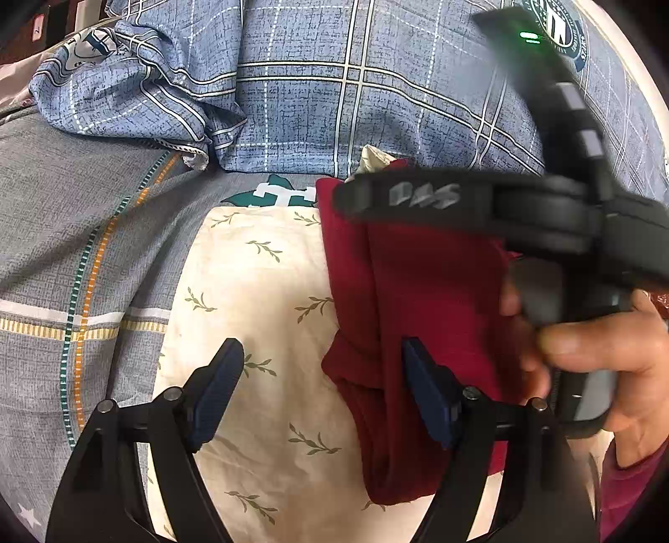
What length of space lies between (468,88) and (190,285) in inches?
11.67

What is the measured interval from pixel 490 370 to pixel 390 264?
0.085 meters

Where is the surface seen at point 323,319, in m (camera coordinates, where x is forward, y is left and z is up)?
(0.143, 0.000, -0.026)

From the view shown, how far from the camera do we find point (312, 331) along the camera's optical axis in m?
0.138

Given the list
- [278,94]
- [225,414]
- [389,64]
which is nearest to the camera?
[225,414]

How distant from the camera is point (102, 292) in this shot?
0.112m

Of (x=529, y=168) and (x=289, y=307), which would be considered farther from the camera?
(x=529, y=168)

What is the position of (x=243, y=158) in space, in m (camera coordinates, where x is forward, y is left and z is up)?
(0.233, 0.080, 0.115)

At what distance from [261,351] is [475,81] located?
296mm

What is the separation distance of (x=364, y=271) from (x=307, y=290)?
0.035m

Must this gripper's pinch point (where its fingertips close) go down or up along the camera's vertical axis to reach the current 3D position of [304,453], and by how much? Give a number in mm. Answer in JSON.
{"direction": "down", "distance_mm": 52}

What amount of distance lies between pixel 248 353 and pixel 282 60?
0.238m

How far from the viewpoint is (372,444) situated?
0.101 m

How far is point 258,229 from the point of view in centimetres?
17.7

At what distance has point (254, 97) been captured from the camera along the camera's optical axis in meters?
0.197

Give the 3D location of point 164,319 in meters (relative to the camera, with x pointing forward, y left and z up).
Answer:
(0.138, 0.099, -0.029)

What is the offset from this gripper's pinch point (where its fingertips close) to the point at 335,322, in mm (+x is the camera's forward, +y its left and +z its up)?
(12, -7, 7)

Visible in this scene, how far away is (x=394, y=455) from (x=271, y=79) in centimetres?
28.3

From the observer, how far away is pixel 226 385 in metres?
0.091

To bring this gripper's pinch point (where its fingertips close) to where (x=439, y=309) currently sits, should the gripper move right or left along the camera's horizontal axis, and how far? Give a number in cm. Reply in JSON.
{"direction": "right", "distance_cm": 6.4}

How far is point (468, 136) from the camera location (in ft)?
0.657

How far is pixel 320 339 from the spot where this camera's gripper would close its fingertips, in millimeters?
5

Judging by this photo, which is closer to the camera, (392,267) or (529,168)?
(392,267)

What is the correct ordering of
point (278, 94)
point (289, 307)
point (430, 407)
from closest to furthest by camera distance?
point (430, 407), point (289, 307), point (278, 94)

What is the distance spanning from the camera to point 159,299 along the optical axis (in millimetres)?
146

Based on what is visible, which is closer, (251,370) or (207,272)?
(251,370)

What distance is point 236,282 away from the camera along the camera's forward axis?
0.152m
